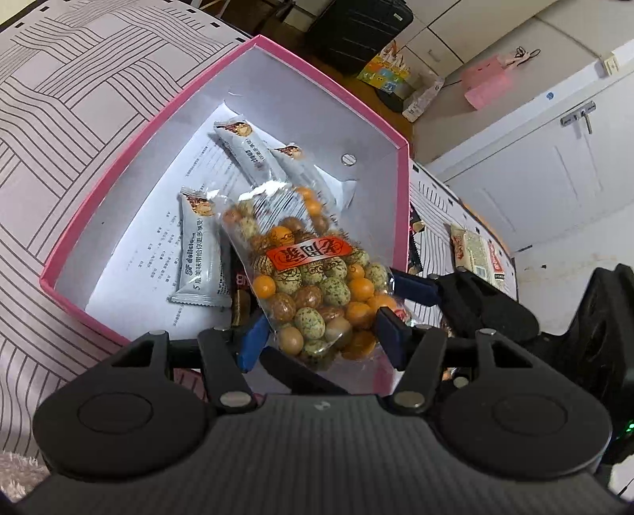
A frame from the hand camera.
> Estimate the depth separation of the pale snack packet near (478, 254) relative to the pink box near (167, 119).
It's 30.9 centimetres deeper.
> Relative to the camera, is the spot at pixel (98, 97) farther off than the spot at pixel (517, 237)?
No.
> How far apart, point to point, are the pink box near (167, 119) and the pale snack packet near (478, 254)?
approx 50.2 centimetres
